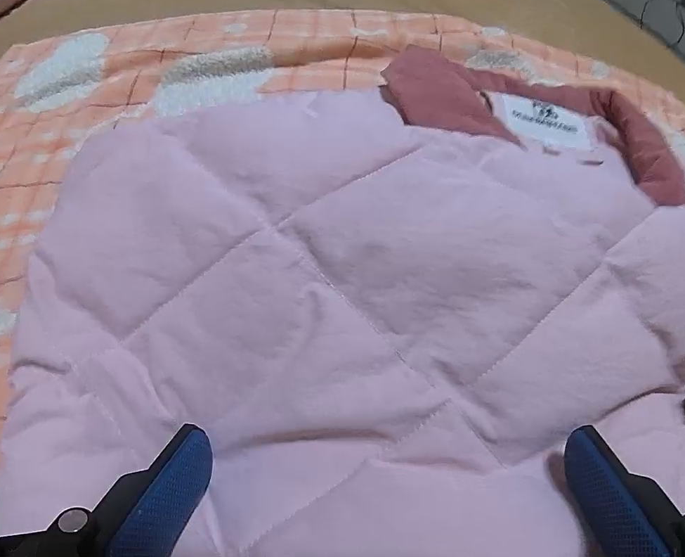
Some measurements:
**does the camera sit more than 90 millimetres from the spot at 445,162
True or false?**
true

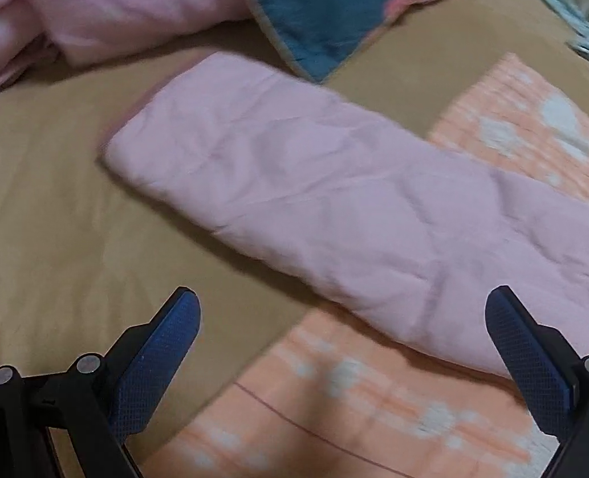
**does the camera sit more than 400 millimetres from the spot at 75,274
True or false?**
false

